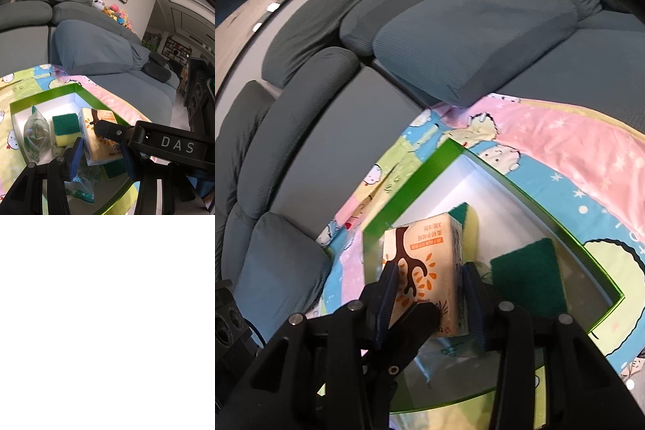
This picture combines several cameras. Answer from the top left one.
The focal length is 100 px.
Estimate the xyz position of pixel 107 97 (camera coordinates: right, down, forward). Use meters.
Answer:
(0.000, -0.040, 0.422)

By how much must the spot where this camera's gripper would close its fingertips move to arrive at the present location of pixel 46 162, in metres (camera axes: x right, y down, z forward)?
(-0.115, 0.067, 0.029)

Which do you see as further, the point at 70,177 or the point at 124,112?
the point at 124,112

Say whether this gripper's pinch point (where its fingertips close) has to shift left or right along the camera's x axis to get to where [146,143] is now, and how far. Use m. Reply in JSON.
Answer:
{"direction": "right", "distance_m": 0.029}

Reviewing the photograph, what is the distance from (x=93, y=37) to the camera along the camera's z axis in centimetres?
47.6

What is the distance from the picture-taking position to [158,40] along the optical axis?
10.919 feet

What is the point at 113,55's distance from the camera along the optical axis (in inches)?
25.20

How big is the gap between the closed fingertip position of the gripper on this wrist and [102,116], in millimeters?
31

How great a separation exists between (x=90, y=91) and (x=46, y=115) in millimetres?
234

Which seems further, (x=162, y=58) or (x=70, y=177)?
(x=162, y=58)

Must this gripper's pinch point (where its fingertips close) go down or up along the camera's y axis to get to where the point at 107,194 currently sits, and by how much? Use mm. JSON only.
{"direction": "down", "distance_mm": 124}

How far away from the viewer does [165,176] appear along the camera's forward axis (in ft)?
0.180

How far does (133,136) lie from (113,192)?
0.568 feet

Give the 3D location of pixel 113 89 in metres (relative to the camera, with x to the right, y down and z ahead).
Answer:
(0.031, -0.095, 0.521)

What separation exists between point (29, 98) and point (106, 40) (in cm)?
58.5

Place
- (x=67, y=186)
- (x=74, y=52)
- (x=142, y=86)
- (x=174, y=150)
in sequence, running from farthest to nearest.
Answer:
(x=142, y=86)
(x=74, y=52)
(x=67, y=186)
(x=174, y=150)

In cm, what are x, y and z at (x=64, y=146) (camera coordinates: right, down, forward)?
(-8.1, 7.3, 17.0)

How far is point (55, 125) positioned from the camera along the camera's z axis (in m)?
0.188

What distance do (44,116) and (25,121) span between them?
6.0 cm

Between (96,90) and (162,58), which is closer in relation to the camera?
(96,90)

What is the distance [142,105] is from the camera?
19.13 inches

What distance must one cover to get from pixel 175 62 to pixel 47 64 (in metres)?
3.511

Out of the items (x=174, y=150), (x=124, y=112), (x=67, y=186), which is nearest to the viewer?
(x=174, y=150)

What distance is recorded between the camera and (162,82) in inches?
45.23

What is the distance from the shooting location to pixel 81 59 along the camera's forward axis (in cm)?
45.4

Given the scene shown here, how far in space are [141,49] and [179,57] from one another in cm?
385.3

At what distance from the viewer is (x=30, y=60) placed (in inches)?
15.62
